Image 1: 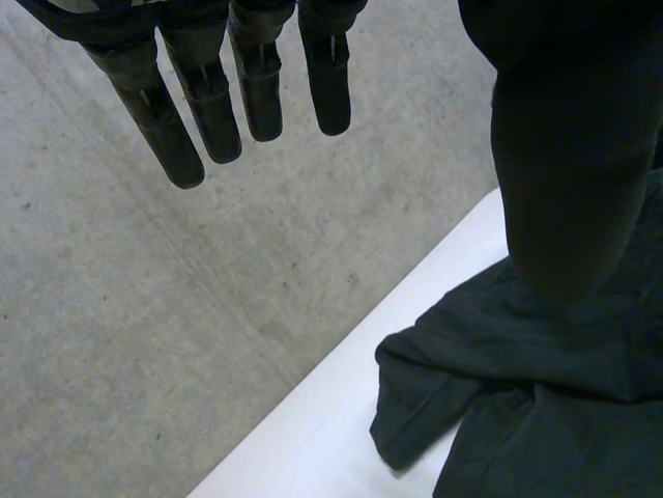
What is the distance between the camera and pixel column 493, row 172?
989 millimeters
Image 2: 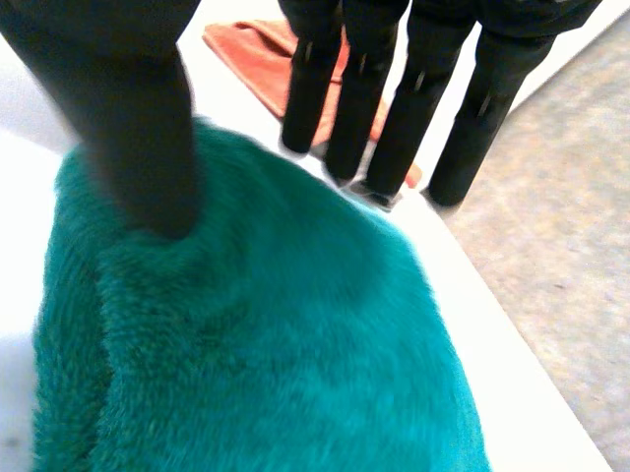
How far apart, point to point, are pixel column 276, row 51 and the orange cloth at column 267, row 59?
46 millimeters
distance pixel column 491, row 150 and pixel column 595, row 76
217 millimeters
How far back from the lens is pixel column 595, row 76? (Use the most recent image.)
722 millimeters
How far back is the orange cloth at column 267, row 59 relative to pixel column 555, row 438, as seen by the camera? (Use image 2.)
127 millimeters
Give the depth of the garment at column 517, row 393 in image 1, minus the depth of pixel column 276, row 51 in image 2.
-240 millimeters
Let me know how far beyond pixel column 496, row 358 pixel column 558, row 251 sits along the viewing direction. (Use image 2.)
180 millimeters
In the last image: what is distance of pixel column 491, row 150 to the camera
832 millimeters
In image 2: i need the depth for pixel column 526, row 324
658 millimeters
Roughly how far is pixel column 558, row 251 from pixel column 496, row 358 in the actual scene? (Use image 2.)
292 millimeters
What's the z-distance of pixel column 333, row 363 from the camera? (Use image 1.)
699 millimeters
